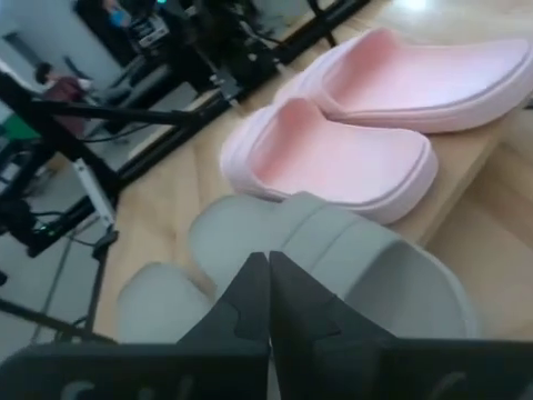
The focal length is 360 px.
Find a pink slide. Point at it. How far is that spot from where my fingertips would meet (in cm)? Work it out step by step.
Where the fingertips would meet: at (270, 265), depth ≈ 10.9 cm
Pink slide: at (382, 82), depth ≈ 32.5 cm
Ahead = object depth - fingertip depth = 32.5 - 10.9 = 21.6 cm
Right of the fingertips ≈ 12.3 cm
Down from the fingertips ≈ -12.8 cm
Total distance = √(ahead² + right² + down²) = √(21.6² + 12.3² + (-12.8)²) = 28.0 cm
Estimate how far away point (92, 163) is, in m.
0.751
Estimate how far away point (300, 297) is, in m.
0.076
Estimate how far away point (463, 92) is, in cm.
24.9
